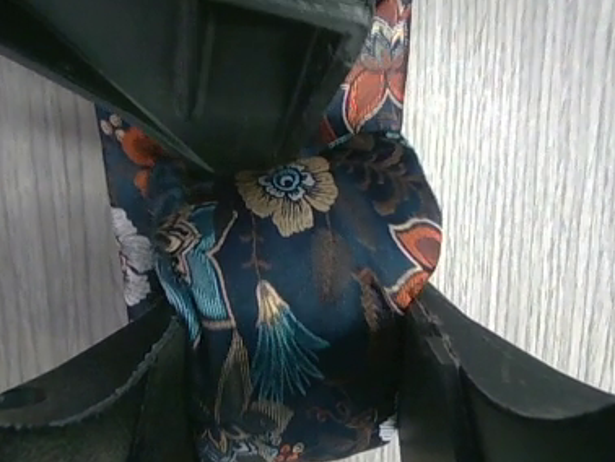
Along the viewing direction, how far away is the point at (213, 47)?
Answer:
~4.0 inches
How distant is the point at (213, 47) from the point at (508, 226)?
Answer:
~4.3 inches
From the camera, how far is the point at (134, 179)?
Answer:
~5.5 inches
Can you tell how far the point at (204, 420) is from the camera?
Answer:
~4.7 inches
